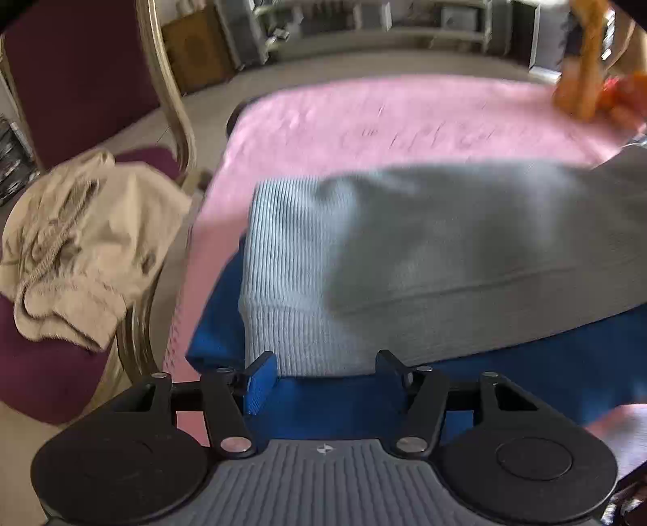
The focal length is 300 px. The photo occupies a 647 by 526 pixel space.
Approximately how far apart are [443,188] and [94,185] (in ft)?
1.058

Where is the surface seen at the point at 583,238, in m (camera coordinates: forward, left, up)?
(0.157, -0.184, 0.035)

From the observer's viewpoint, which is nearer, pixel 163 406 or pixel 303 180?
pixel 163 406

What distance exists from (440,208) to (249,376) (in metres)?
0.160

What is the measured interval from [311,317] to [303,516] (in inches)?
5.23

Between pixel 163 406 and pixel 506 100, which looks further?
pixel 506 100

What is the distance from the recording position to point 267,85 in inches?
57.78

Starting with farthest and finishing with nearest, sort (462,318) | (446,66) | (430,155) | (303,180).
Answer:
(446,66), (430,155), (303,180), (462,318)

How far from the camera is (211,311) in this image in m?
0.191

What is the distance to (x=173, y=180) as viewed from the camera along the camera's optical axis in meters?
0.326

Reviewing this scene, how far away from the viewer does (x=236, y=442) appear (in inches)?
2.39

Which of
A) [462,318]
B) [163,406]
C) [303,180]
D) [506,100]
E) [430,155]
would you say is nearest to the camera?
[163,406]

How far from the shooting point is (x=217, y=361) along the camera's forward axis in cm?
17.3

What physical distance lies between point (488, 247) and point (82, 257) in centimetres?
31.5

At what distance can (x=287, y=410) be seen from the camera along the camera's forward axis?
0.155m

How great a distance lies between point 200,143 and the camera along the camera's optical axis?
1.194m

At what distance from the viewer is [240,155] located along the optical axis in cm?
34.5

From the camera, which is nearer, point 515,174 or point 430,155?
point 515,174

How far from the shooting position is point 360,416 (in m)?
0.148

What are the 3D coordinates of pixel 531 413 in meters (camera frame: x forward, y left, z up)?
(0.062, -0.055, -0.034)

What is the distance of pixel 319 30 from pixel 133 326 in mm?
2246

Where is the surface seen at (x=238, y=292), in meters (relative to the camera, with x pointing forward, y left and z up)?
(0.194, 0.059, -0.004)

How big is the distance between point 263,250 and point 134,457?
158mm
